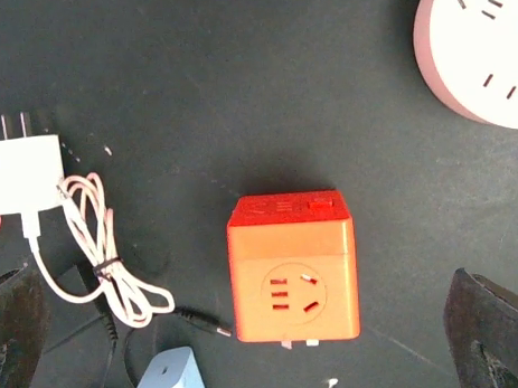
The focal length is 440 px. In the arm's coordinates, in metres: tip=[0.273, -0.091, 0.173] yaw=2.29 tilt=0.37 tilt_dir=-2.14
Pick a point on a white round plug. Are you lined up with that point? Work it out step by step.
White round plug: pixel (507, 24)
Going straight down, the gripper lands at: (279, 174)
Gap right in the picture ≈ 0.110 m
Gap up in the picture ≈ 0.080 m
Picture right, in the arm's axes = (cos(yaw), sin(yaw)) = (cos(2.29), sin(2.29)) = (-0.659, 0.752)
Picture up, in the arm's axes = (-sin(yaw), cos(yaw)) = (-0.752, -0.659)
Move = gap right × picture right + gap up × picture up = 0.110 × (-0.659, 0.752) + 0.080 × (-0.752, -0.659) = (-0.133, 0.030) m
New position = tip + move = (0.273, -0.091) + (-0.133, 0.030) = (0.140, -0.061) m
Length of the move = √((-0.133)² + 0.030²) = 0.136 m
Lined up (within 0.02 m)? 0.136 ≥ 0.02, so no
